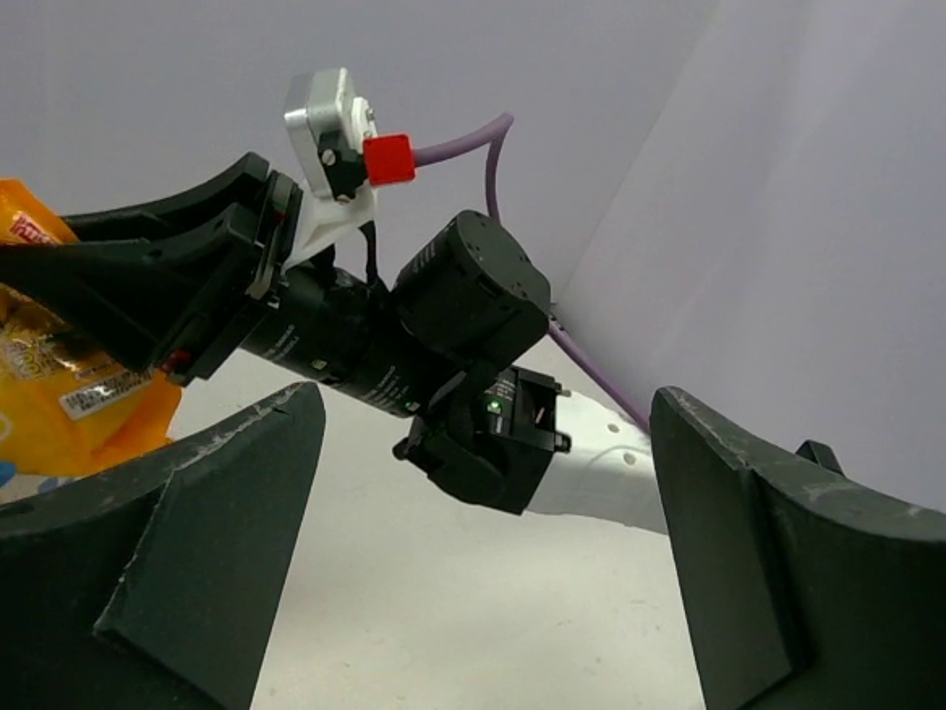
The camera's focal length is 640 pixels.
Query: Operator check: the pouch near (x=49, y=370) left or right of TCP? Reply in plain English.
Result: In this image, the pouch near (x=49, y=370) sits on the gripper's left.
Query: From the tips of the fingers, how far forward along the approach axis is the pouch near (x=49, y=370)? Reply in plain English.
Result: Only counting the approach direction, the pouch near (x=49, y=370) is forward of the fingertip plane by 3.1 inches.
